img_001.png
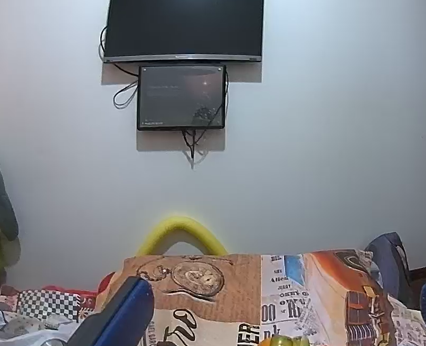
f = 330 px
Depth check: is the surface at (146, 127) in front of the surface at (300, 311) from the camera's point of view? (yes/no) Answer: no
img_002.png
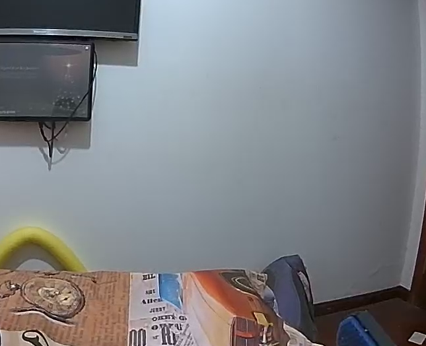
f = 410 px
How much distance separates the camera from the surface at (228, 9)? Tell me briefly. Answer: Approximately 5 feet.
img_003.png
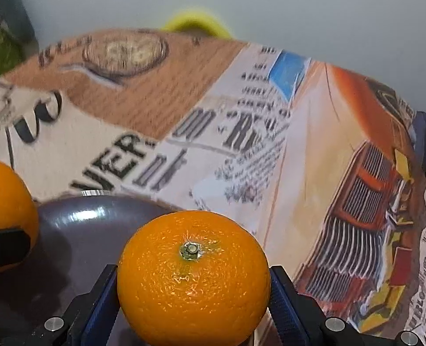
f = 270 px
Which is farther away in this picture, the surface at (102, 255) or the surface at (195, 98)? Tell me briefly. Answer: The surface at (195, 98).
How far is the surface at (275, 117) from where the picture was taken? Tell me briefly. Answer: 1 foot or so.
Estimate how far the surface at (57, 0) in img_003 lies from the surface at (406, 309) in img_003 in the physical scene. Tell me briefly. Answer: Just about 5 feet.
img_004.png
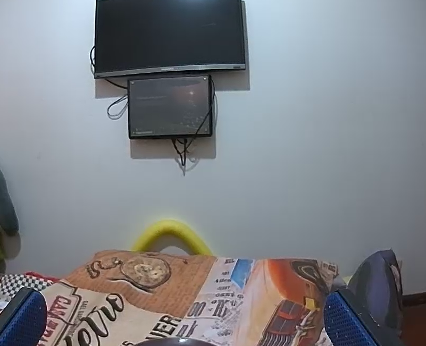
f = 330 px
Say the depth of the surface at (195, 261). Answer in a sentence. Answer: I'd estimate 3 feet.
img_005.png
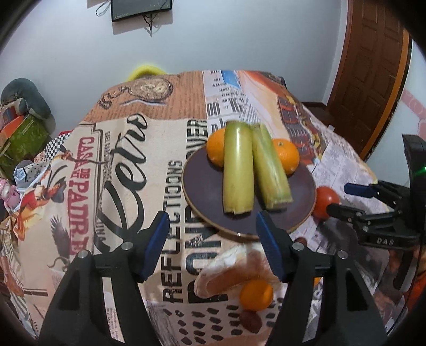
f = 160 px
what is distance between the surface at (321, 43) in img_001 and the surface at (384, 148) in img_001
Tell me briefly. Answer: ~2 feet
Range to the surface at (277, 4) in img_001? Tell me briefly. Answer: 5 feet, roughly.
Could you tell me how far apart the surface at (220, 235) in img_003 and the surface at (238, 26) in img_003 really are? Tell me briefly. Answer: Best guess: 4 feet.
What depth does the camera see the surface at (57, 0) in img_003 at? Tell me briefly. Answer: Roughly 3 feet from the viewpoint.
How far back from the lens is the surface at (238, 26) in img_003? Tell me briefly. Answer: Roughly 3 feet.
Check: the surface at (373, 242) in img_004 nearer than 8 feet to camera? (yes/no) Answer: yes
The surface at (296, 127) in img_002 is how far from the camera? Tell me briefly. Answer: 6 feet from the camera.
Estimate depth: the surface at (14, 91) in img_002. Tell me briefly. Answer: About 4 feet from the camera.
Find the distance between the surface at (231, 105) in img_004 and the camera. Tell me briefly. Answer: Maybe 5 feet.
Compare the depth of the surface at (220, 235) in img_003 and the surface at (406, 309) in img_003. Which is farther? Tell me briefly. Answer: The surface at (406, 309) in img_003, by depth.
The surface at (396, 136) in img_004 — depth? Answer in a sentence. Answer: I'd estimate 5 feet.
